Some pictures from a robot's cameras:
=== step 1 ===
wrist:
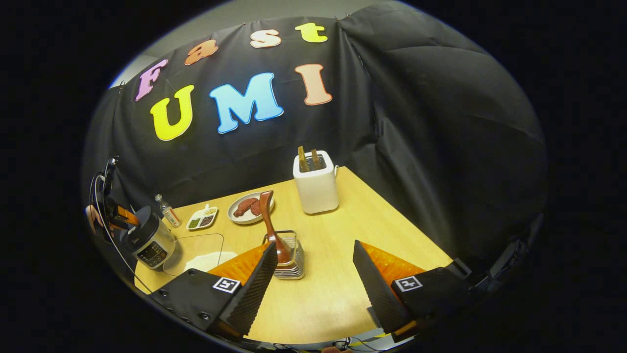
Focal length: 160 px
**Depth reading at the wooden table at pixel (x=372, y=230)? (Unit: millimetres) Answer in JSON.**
{"estimate_mm": 391}

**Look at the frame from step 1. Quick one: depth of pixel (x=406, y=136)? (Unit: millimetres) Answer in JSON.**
{"estimate_mm": 709}

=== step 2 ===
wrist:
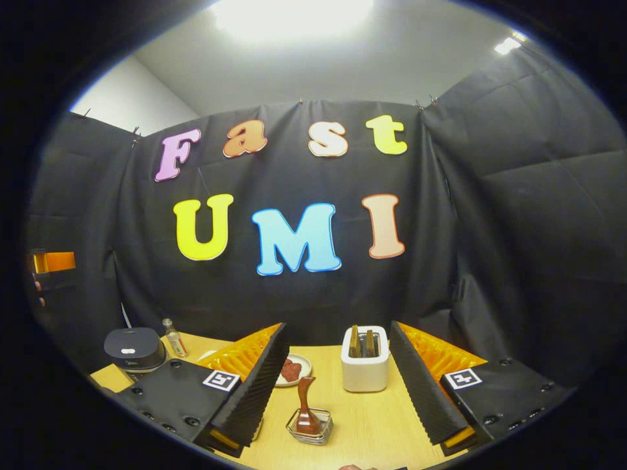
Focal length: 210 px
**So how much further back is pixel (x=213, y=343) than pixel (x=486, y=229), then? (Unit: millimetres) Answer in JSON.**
{"estimate_mm": 139}

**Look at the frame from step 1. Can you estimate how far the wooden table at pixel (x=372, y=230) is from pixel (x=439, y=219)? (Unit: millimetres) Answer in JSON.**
{"estimate_mm": 526}

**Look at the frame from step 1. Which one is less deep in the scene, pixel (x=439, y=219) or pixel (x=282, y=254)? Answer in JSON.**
{"estimate": "pixel (x=282, y=254)"}

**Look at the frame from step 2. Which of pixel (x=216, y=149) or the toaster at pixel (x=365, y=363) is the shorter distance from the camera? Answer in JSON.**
{"estimate": "toaster at pixel (x=365, y=363)"}

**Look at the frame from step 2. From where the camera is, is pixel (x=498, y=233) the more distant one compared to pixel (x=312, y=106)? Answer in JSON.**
{"estimate": false}

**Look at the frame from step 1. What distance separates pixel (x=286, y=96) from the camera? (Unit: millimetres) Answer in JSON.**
{"estimate_mm": 751}

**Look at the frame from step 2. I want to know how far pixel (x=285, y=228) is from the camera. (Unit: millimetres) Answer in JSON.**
{"estimate_mm": 907}

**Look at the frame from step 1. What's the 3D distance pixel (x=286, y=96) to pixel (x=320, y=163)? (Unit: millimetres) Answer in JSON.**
{"estimate_mm": 569}

